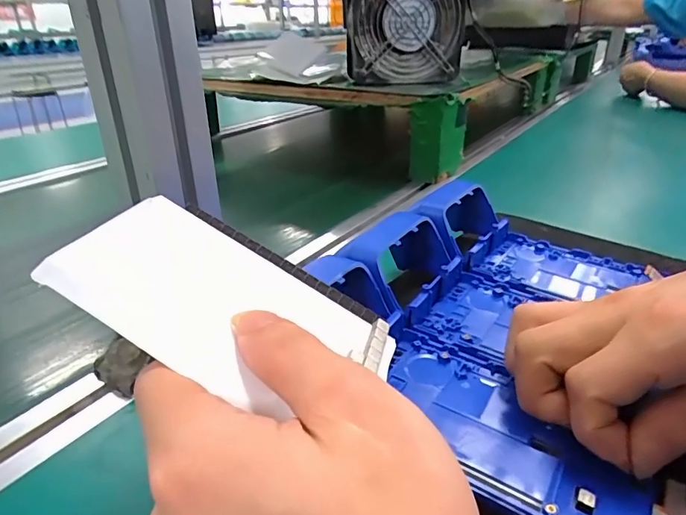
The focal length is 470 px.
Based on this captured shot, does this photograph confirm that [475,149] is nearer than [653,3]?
Yes

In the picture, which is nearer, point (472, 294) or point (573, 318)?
point (573, 318)

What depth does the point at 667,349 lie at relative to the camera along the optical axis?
0.584 feet

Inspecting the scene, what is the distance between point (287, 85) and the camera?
0.65 m

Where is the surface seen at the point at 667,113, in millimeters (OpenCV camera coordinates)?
(738, -328, 1067)

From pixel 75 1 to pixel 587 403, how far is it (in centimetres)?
28.0

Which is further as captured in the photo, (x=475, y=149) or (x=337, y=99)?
(x=475, y=149)

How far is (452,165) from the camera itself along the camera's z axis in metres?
0.60

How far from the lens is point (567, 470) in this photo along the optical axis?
199 millimetres

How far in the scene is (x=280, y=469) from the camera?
0.11 m

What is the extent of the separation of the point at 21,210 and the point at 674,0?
1.49 meters

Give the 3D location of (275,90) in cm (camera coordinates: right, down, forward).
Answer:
(-9.4, -23.3, 65.8)

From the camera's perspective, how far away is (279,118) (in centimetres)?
96.9

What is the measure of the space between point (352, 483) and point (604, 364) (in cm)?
13.0

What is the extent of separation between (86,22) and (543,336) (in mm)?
254

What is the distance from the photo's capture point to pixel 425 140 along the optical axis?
55.6 centimetres

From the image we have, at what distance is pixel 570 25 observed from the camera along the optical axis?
1192 millimetres

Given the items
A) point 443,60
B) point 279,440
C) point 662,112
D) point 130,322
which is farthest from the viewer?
point 662,112

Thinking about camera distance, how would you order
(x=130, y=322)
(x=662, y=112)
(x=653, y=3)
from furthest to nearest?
(x=653, y=3)
(x=662, y=112)
(x=130, y=322)

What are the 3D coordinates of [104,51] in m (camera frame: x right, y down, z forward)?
(-0.109, -0.094, 0.216)

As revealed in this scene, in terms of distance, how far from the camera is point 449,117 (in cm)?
56.5

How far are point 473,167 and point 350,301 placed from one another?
0.51 m
